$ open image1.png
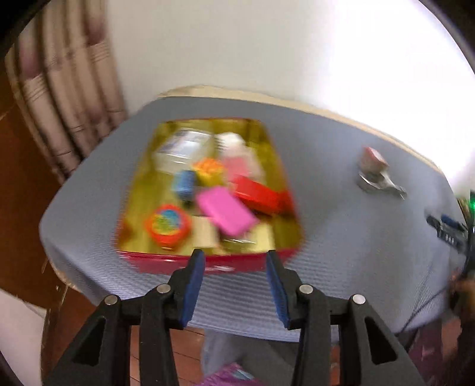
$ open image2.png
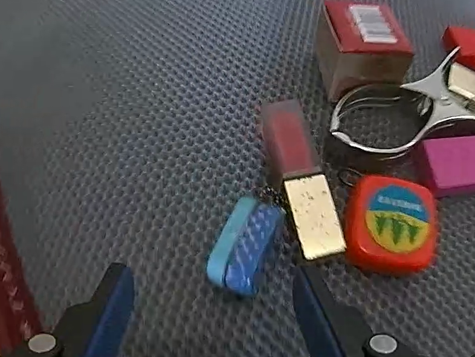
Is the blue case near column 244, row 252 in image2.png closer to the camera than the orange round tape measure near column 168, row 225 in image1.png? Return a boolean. True
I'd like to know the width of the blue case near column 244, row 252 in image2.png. 1 inch.
